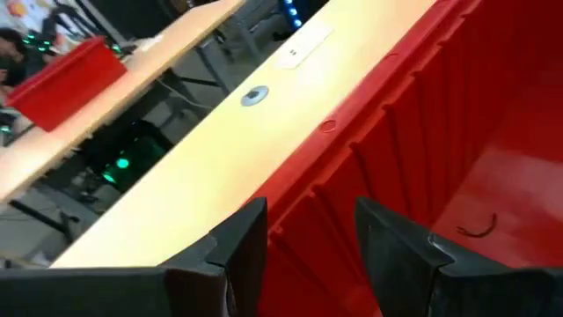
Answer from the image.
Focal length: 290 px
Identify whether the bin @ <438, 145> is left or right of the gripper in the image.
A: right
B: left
A

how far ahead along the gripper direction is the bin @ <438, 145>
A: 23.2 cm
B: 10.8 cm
B

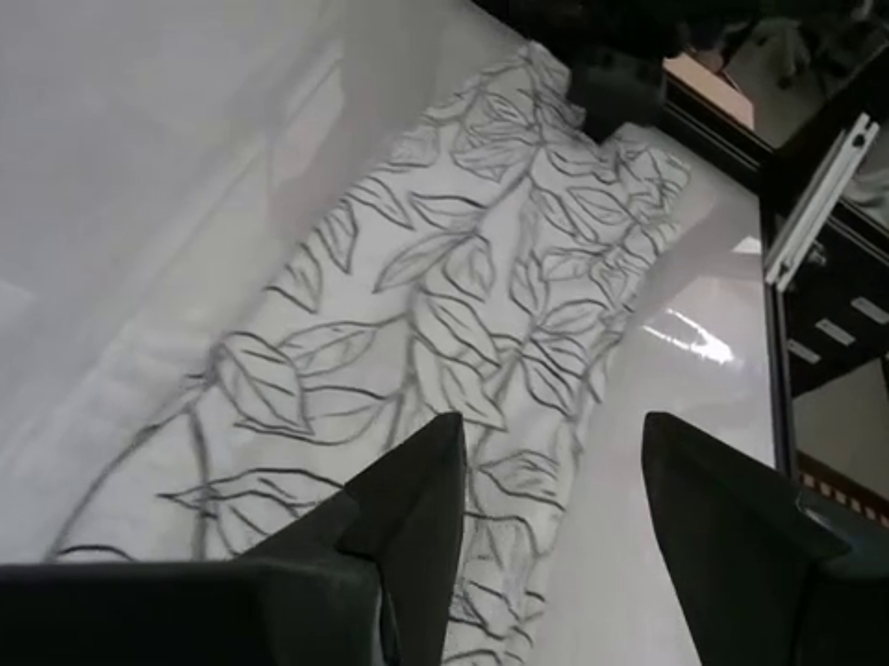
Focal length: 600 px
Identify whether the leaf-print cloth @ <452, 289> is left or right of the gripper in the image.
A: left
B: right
A

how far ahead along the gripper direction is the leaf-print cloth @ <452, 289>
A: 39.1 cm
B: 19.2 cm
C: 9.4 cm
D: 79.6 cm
B

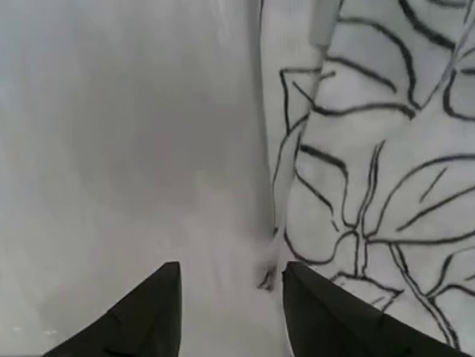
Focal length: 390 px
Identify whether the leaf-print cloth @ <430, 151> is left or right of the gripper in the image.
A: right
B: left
A

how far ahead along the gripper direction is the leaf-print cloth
1.1 cm.

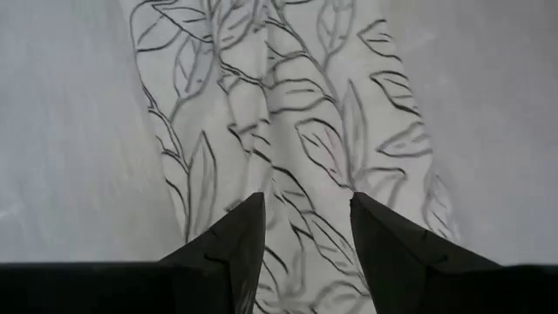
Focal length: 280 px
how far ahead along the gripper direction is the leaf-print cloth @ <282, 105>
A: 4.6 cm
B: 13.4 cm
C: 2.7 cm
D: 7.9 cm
D

